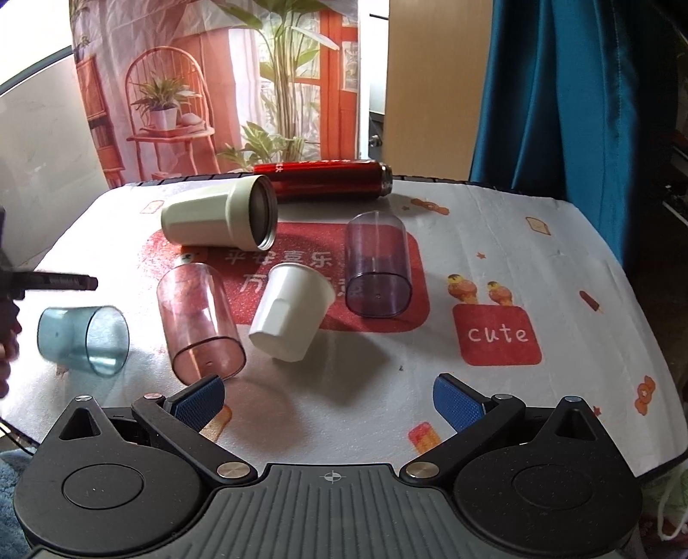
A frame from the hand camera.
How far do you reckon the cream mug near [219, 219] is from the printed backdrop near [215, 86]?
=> About 0.966 m
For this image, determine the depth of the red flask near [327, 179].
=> About 0.433 m
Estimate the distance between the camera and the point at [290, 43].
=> About 0.787 m
